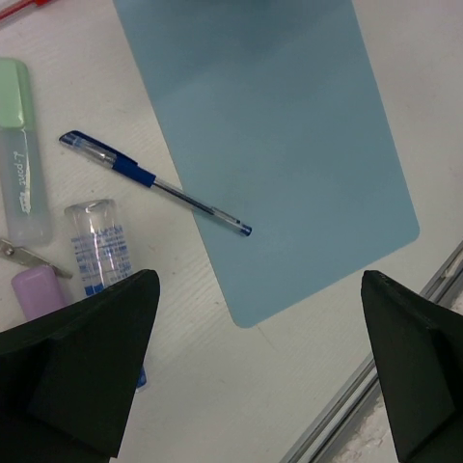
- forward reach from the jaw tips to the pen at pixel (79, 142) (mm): 129
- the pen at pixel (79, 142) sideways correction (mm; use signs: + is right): -126
